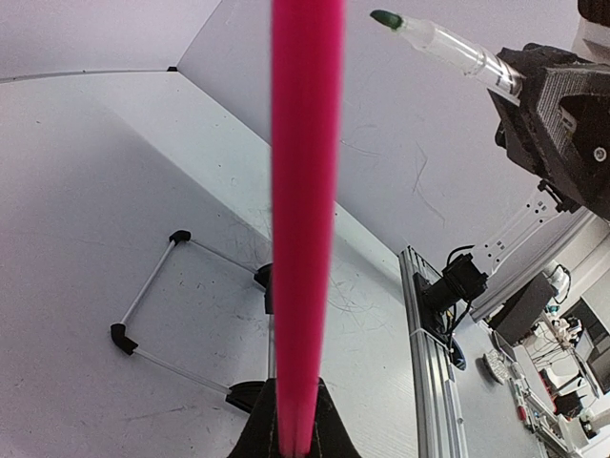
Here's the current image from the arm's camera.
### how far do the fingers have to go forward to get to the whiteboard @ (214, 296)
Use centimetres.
18.5 centimetres

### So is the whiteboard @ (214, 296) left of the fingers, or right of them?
left

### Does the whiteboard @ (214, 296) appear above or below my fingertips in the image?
above

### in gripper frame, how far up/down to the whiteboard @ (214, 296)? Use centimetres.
down 11.1 centimetres

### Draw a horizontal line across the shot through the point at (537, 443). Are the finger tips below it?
no

